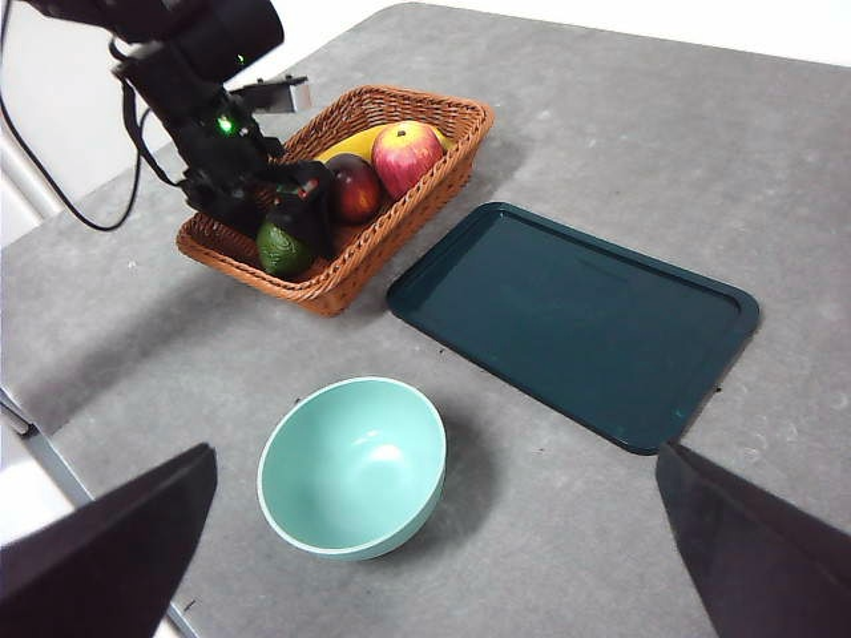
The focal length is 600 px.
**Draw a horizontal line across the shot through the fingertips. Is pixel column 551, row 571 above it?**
no

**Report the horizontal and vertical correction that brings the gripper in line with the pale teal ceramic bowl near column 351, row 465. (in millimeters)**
left: 60, down: 179

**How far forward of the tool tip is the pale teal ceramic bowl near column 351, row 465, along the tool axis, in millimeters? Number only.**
253

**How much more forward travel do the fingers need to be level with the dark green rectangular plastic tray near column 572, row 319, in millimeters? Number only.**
340

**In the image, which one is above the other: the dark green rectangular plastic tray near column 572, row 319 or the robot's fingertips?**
the dark green rectangular plastic tray near column 572, row 319

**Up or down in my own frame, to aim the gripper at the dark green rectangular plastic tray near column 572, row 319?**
down

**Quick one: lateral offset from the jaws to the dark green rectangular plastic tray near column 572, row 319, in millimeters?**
right: 108

